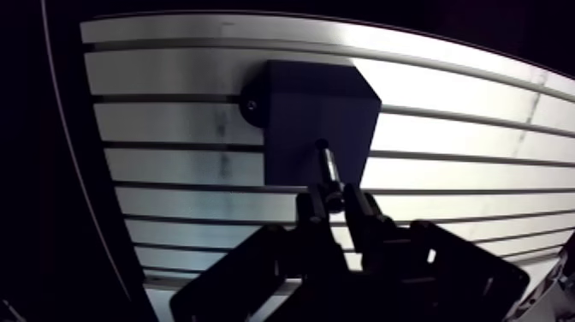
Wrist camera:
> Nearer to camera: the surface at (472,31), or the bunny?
Bunny not visible.
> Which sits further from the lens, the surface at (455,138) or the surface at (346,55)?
The surface at (455,138).
